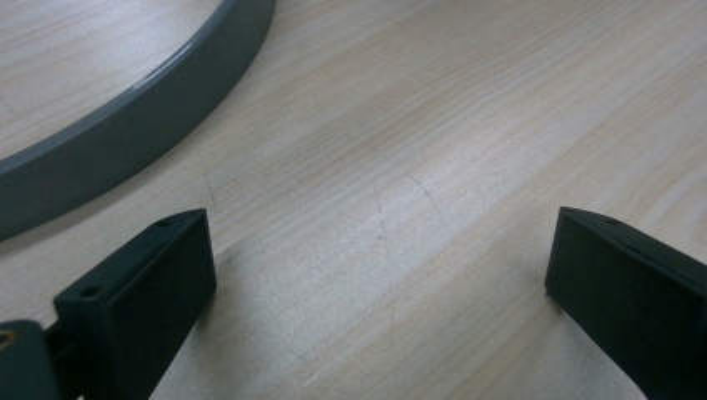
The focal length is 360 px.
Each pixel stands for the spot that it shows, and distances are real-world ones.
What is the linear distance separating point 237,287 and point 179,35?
0.353ft

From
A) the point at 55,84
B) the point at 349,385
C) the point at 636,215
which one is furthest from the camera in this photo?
the point at 55,84

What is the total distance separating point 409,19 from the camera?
150 mm

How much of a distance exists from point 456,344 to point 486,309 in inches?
0.50

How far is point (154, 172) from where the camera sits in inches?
4.51

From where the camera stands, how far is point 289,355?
91 millimetres

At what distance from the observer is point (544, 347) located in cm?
9.2

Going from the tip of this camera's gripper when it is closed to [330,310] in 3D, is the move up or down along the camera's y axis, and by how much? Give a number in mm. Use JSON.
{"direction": "down", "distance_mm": 22}

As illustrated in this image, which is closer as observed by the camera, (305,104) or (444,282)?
(444,282)

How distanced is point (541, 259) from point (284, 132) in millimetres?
89

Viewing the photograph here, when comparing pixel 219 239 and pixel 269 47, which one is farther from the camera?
pixel 269 47

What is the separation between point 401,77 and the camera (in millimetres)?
134

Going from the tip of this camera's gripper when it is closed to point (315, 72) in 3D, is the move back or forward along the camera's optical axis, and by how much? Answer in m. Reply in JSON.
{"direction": "forward", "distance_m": 0.022}

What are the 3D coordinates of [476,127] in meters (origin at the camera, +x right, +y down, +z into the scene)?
(0.042, -0.025, 0.124)

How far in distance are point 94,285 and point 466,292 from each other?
0.274ft

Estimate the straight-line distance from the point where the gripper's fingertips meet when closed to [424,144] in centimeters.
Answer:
3.1

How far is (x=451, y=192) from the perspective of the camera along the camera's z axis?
0.112m

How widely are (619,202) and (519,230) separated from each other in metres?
0.035

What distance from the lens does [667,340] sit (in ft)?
0.199

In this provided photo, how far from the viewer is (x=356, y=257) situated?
10.2cm

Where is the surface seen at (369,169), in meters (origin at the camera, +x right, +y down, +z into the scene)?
(0.005, -0.010, 0.116)

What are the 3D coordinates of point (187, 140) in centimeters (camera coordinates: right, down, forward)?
(-5.5, -2.0, 12.0)

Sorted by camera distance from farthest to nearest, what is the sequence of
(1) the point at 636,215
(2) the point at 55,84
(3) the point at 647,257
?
(2) the point at 55,84 → (1) the point at 636,215 → (3) the point at 647,257

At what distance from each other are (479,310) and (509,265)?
1.6 cm

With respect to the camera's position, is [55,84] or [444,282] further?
[55,84]

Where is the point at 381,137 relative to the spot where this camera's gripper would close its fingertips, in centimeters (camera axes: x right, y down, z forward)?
(0.0, -2.9, 0.8)

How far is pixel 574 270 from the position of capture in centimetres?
8.0
